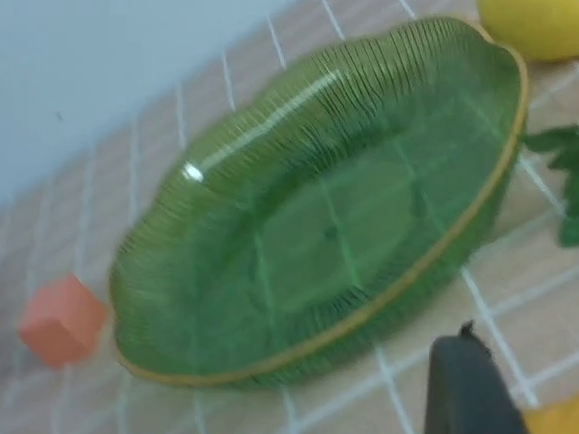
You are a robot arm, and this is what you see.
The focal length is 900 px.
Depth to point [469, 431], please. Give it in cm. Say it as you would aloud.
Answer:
Nine centimetres
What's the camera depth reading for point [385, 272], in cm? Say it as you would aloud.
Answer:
Forty-four centimetres
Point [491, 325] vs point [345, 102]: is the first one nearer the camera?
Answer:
Yes
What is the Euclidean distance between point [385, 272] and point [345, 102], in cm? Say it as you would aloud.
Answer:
Fourteen centimetres
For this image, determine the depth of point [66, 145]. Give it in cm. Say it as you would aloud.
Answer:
Eighty-two centimetres
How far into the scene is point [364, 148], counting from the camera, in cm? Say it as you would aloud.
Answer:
Fifty-three centimetres
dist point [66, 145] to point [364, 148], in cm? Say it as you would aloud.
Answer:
Thirty-eight centimetres
